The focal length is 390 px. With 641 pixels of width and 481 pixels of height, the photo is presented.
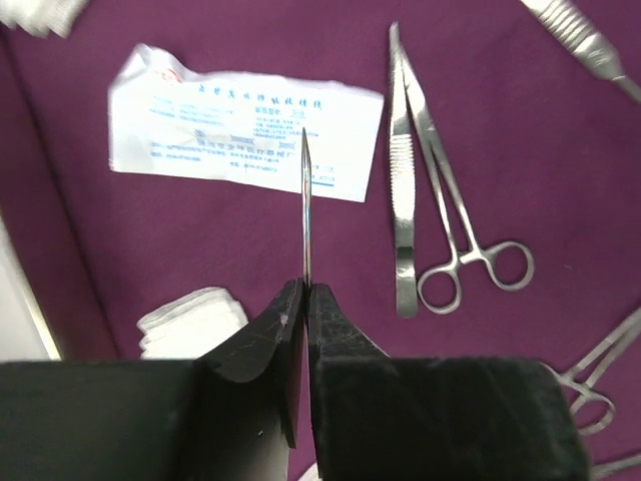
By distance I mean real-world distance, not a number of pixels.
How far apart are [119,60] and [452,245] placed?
16.7 cm

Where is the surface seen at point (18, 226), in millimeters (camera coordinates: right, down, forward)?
(-126, -8, 160)

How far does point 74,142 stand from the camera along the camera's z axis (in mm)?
174

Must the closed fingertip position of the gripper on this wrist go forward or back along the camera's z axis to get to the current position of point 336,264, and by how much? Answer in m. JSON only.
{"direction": "forward", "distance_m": 0.041}

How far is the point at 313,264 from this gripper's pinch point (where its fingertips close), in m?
0.042

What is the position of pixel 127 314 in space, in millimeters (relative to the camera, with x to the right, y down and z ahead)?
(-102, 35, 202)

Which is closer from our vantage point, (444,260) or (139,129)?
(139,129)

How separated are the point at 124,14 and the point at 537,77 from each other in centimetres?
17.0

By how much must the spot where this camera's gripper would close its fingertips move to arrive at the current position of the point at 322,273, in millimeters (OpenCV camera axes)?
(5, -3, 43)

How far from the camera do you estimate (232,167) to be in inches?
6.85

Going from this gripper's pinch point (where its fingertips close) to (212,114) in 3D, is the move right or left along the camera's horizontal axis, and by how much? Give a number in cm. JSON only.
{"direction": "left", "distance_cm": 3.9}

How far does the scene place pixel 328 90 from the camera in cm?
15.8

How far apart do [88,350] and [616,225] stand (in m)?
0.257

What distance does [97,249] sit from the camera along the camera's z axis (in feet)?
0.626

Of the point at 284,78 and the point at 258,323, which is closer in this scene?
the point at 258,323

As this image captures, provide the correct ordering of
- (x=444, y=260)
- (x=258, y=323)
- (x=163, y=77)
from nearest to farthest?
(x=258, y=323) < (x=163, y=77) < (x=444, y=260)

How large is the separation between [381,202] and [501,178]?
0.054 m

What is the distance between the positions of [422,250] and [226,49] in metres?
0.123

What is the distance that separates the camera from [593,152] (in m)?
0.169

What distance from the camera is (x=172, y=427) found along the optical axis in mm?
33

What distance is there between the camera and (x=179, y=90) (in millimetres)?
157

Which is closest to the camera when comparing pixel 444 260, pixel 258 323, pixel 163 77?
pixel 258 323

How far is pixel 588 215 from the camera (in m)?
0.179

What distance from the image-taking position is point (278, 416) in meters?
0.076

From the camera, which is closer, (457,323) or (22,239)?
(22,239)

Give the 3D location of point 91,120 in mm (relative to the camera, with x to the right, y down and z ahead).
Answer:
(-102, -55, 171)
